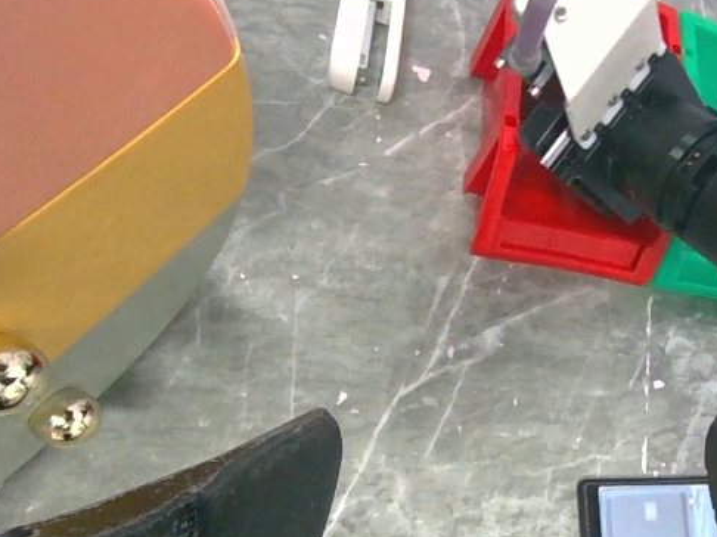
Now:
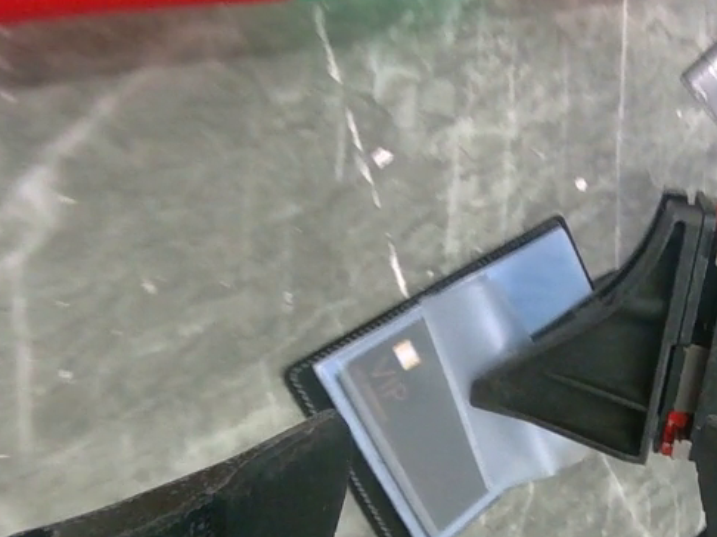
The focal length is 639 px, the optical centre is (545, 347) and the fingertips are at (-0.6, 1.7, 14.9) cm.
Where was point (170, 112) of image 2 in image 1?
[561, 321]
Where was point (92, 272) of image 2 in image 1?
[494, 382]
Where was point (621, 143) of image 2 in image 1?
out of view
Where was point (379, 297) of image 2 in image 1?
[628, 464]
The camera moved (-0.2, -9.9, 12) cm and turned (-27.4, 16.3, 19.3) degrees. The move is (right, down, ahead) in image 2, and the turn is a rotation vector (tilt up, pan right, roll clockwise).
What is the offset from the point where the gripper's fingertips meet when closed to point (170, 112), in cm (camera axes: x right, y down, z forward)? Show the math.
Same point in image 1: (561, 321)
Lens distortion: small
Without the rotation = (561, 321) rotated by (27.4, -16.3, -19.3) degrees = (293, 9)
Shift in x = 293 − 170 = 123 px
Pixels from centre = 293 − 545 = -252 px
Depth = (focal length × move right − pixels from centre × move ahead) ÷ shift = (639 × (-0.2) − (-252) × 12) ÷ 123 = (-127.8 − (-3024)) ÷ 123 = 2896.2 ÷ 123 = 23.5 cm
Right of the camera ≈ -14.0 cm
Down from the camera ≈ -8.7 cm
Offset = (right, down, depth) − fingertips = (-14.0, -8.7, 23.5) − (-0.6, 1.7, 14.9) = (-13.4, -10.4, 8.6) cm
Would the fingertips close on that exact spot? no
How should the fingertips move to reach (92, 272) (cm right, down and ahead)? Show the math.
Same point in image 1: (494, 382)
Lens distortion: small
Without the rotation = (494, 382) rotated by (27.4, -16.3, -19.3) degrees = (248, 108)
Shift in y = 108 − 272 = -164 px
Pixels from centre = 108 − 347 = -239 px
Depth = (focal length × move down − pixels from centre × move ahead) ÷ shift = (639 × (-9.9) − (-239) × 12) ÷ (-164) = (-6326.1 − (-2868)) ÷ (-164) = -3458.1 ÷ (-164) = 21.1 cm
Right of the camera ≈ -15.2 cm
Down from the camera ≈ -2.5 cm
Offset = (right, down, depth) − fingertips = (-15.2, -2.5, 21.1) − (-0.6, 1.7, 14.9) = (-14.6, -4.2, 6.2) cm
Would the fingertips close on that exact spot? no
